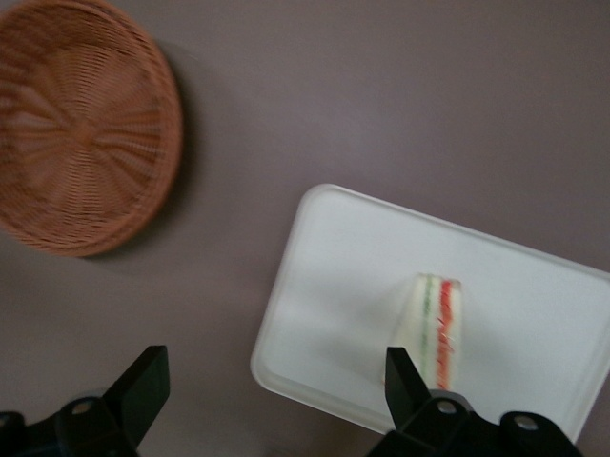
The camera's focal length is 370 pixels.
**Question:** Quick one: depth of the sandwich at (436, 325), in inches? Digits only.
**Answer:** 16.8

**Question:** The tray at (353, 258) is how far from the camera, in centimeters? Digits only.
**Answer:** 43.7

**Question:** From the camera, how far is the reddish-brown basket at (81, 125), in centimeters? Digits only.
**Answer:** 46.0

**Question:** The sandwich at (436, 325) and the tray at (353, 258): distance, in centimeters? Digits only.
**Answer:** 12.3

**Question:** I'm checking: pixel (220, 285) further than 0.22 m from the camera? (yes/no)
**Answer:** Yes

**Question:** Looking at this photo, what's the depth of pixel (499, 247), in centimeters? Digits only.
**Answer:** 41.1

